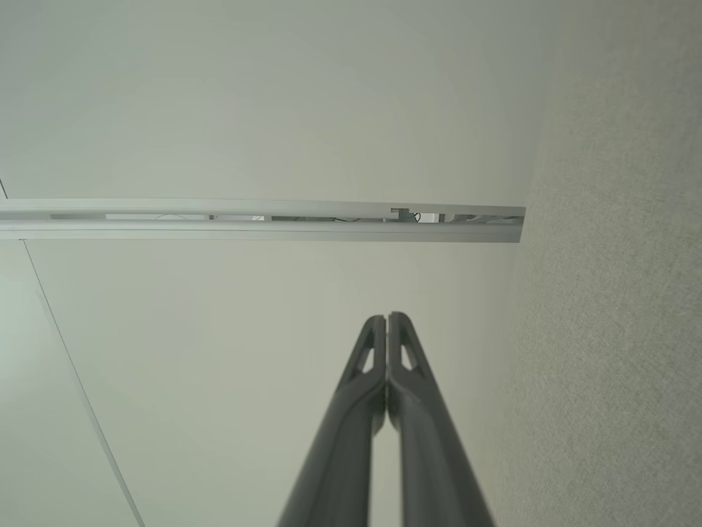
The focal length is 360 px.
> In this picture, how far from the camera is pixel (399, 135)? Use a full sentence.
The distance between the lens and pixel (399, 135) is 24.9 in.
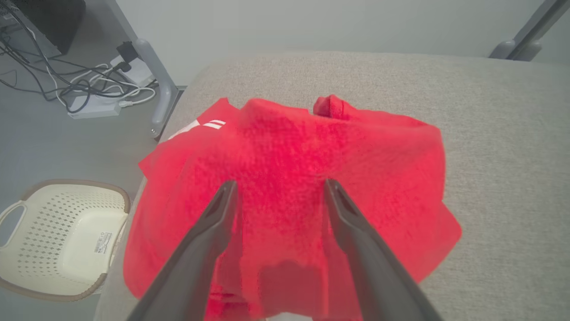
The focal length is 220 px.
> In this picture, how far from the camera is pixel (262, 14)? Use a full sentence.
The distance between the lens and pixel (262, 14) is 19.4 in.
